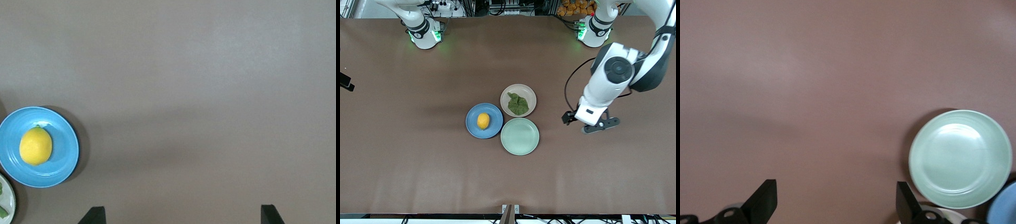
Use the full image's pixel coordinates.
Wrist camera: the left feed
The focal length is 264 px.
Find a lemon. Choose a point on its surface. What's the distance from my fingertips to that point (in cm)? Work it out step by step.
Where the fingertips would meet: pixel (184, 209), depth ≈ 16.4 cm
Lemon: pixel (35, 146), depth ≈ 57.9 cm
Ahead = object depth - fingertip depth = 57.9 - 16.4 = 41.5 cm
Right of the fingertips ≈ -35.9 cm
Down from the fingertips ≈ 1.3 cm
Distance = √(ahead² + right² + down²) = √(41.5² + (-35.9)² + 1.3²) = 54.9 cm
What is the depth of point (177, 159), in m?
0.634
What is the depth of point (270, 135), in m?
0.621
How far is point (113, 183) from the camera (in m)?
0.646
